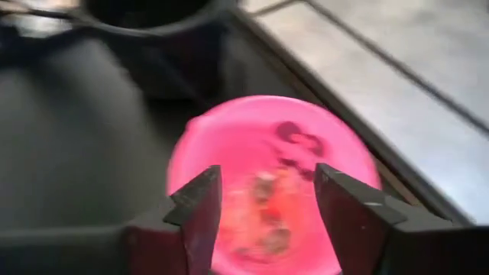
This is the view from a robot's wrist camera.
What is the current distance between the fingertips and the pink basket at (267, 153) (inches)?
Roughly 6.5 in
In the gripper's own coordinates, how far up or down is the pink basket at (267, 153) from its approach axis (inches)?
Down: 2.3 in
